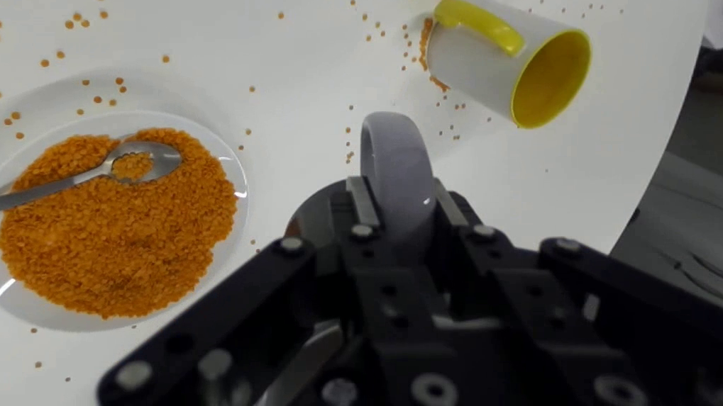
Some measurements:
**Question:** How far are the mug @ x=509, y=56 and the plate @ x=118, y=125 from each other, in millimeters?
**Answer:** I get 273 mm.

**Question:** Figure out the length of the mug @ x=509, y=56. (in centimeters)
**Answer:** Estimated 12.3 cm.

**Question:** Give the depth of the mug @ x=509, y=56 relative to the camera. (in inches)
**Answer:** Looks like 13.6 in.

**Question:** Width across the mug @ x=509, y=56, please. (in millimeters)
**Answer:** roughly 76 mm

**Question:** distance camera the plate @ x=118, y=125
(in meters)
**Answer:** That's 0.313 m.

